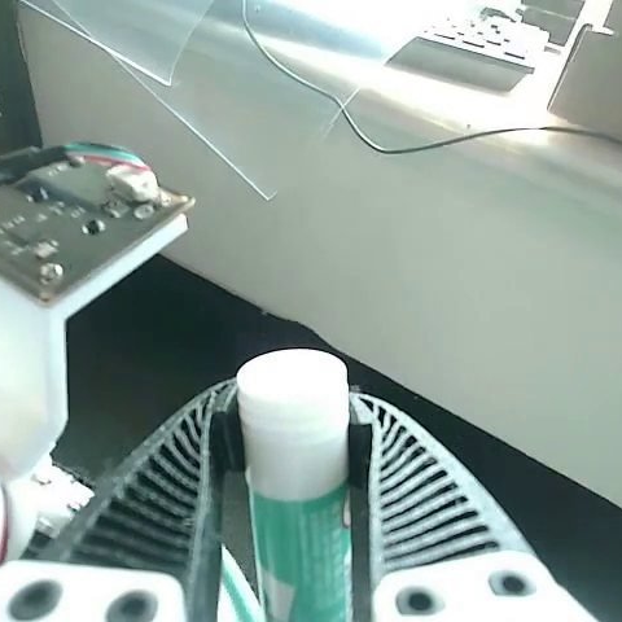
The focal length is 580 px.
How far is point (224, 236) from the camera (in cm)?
56.4
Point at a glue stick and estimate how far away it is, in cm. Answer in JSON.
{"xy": [294, 414], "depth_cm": 11.6}
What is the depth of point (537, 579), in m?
0.076
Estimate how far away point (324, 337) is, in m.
0.562
